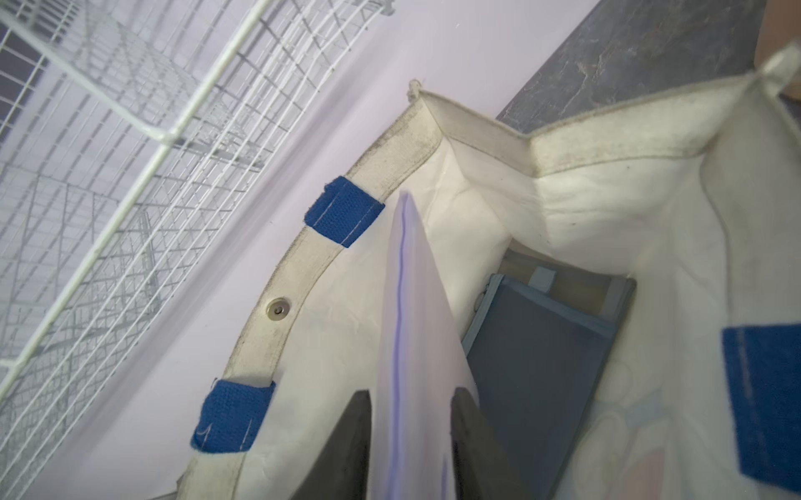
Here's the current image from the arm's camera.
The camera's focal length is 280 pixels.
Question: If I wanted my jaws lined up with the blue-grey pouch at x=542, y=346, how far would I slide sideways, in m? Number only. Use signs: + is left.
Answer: -0.133

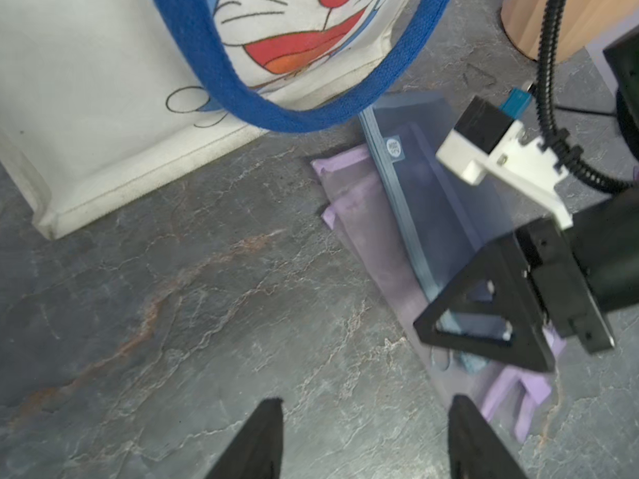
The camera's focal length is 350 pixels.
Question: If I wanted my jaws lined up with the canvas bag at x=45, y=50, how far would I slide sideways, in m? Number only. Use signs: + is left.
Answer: +0.110

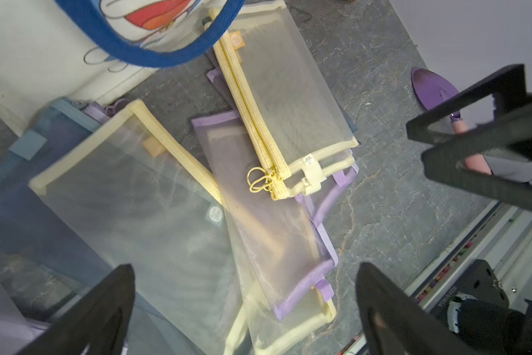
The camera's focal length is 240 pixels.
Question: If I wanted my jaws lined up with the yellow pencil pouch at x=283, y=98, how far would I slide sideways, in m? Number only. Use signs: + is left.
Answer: -0.058

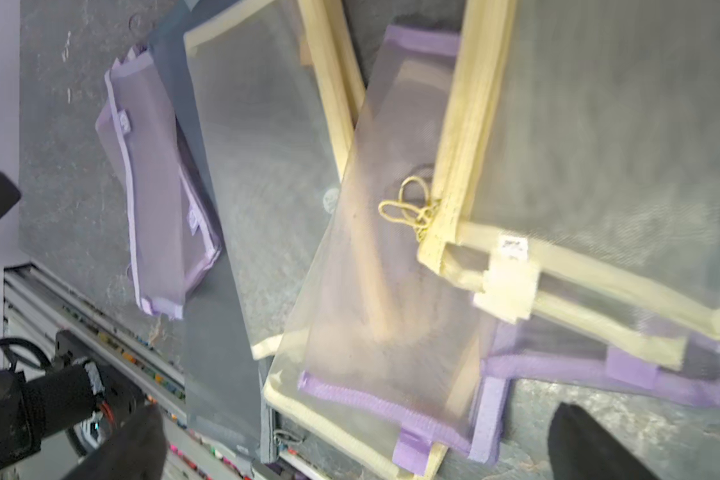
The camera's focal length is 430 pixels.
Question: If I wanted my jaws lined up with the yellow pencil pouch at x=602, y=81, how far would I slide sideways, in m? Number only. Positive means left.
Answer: -0.100

